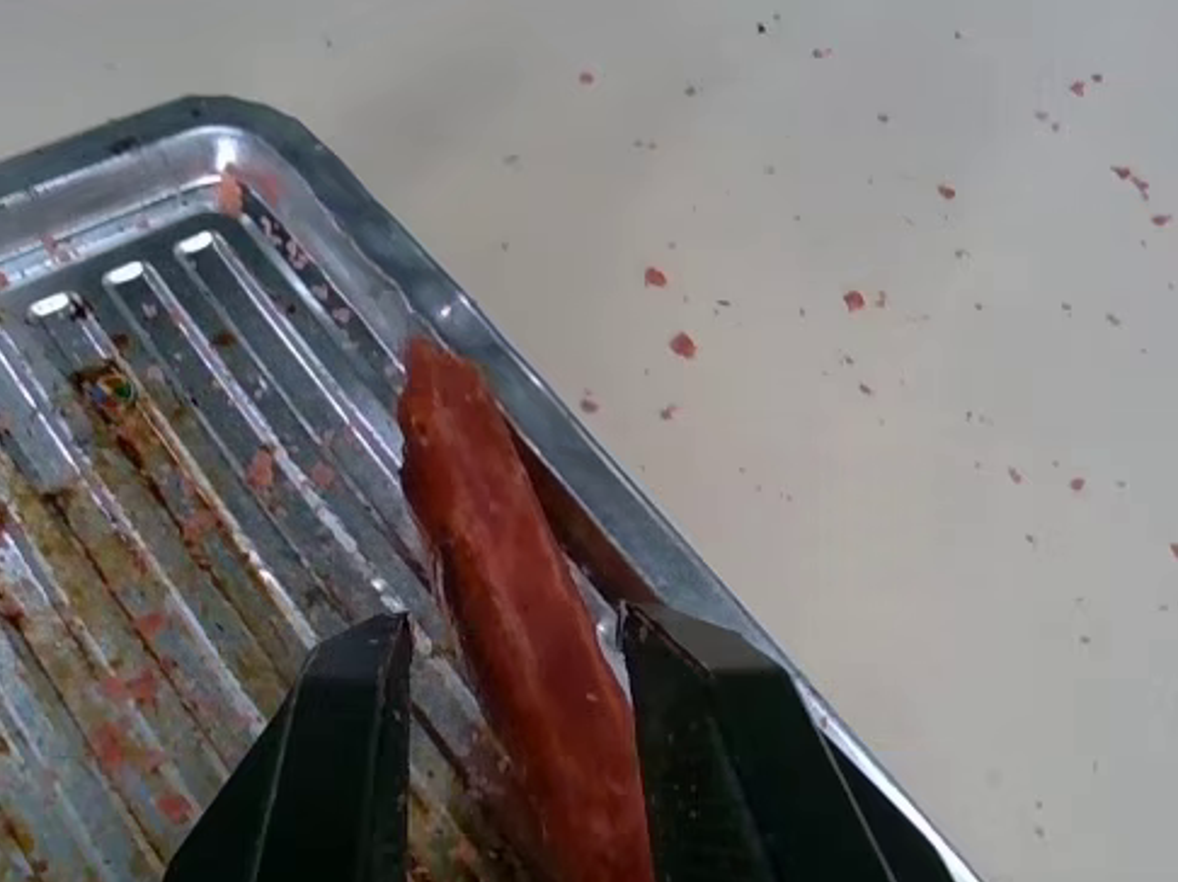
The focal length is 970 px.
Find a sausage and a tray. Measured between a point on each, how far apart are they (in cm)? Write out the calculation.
Sausage: at (529, 674), depth ≈ 12.0 cm
Tray: at (8, 587), depth ≈ 13.1 cm
Gap in the image plane ≈ 7.1 cm
Depth gap = 13.1 - 12.0 = 1.1 cm
Straight-line distance = √(gap in the image plane² + depth gap²) = √(7.1² + 1.1²) = 7.2 cm
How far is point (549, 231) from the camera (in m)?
0.174
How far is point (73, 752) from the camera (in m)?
0.123
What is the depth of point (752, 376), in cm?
16.6
